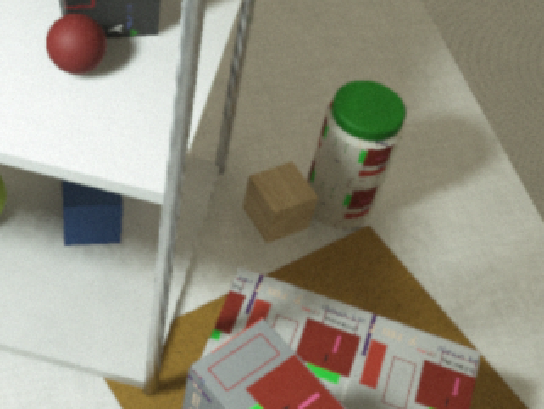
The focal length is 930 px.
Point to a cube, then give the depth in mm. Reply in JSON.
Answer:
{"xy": [280, 202], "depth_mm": 909}

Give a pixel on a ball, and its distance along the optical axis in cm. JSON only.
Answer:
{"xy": [75, 43], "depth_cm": 63.1}

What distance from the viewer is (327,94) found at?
1.09 metres

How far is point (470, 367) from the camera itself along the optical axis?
0.79 metres

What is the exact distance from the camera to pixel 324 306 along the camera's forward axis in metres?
0.81

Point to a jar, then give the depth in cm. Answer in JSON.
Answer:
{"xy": [355, 151], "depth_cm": 86.8}

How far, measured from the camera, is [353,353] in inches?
30.72

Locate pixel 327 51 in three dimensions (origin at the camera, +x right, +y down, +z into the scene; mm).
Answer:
(67, -185, 1133)

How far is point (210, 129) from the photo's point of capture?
1.02m

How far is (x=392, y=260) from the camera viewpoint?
3.110 ft

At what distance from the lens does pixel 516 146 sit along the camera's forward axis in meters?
2.05

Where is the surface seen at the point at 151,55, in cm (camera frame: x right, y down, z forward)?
(-8.9, -11.0, 68.8)

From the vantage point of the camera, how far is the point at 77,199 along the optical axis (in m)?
0.84
